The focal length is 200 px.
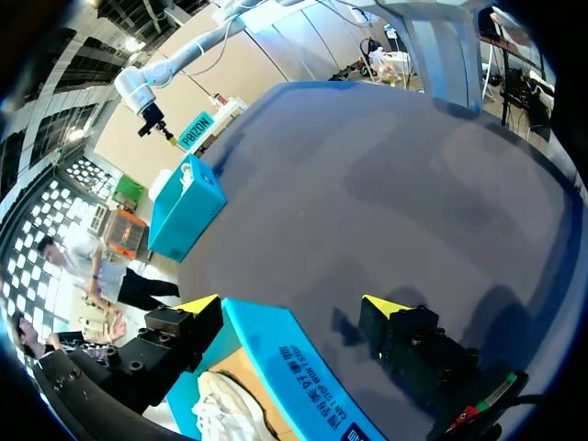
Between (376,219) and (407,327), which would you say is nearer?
(407,327)

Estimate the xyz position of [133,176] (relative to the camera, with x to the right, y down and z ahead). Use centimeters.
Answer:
(-225.8, -68.7, 202.1)

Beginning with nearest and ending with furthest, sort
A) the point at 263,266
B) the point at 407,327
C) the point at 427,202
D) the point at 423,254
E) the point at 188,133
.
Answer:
the point at 407,327 < the point at 423,254 < the point at 427,202 < the point at 263,266 < the point at 188,133

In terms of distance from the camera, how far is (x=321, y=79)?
2.068 m

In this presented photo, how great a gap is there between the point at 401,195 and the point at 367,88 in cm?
44.5

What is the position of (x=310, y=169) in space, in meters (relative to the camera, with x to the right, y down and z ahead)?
(0.044, -0.136, 0.462)

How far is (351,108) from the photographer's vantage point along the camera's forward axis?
1.594ft

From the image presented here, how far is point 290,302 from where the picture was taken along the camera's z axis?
1.099 ft

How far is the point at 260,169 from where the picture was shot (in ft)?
1.917

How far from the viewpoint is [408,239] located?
27.1cm

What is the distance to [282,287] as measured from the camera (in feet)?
1.183

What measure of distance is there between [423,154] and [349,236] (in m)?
0.231

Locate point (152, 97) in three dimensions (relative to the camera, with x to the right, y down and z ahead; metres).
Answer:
(-0.478, -0.437, 0.427)

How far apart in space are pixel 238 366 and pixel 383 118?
26.46 inches

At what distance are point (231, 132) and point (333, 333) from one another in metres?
1.027

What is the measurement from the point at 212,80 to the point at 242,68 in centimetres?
36.5

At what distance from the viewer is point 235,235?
0.507m

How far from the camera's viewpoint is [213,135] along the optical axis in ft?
6.312

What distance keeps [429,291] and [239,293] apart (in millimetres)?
378

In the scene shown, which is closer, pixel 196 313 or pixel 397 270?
pixel 196 313

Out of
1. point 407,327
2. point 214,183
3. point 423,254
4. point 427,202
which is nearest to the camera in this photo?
point 407,327

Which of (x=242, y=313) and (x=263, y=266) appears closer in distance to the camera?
(x=242, y=313)

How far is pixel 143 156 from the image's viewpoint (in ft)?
6.357
